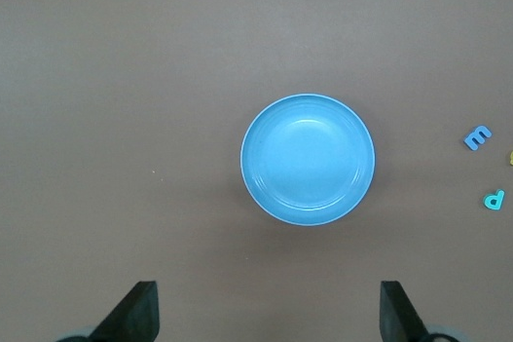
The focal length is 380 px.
How close are the fingertips to the blue plate seen at column 307, row 149, distance-wise?
Approximately 0.411 m.
